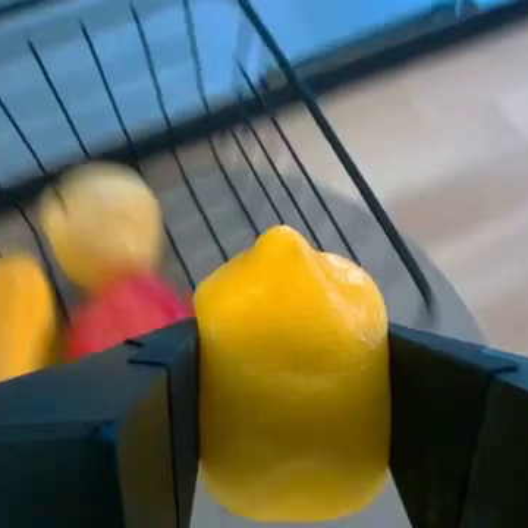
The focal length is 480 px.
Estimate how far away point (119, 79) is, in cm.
39.3
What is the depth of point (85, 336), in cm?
25.5
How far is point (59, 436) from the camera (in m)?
0.04
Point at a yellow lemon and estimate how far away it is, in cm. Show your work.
Position in the image: (101, 213)
Edge pixels: (51, 241), (157, 203)
Span in pixels = sqrt((157 - 51)^2 + (241 - 203)^2) = 113 px
Real span ≈ 7.3 cm
Depth = focal length * real span / span in pixels = 480 * 7.3 / 113 = 31.0 cm
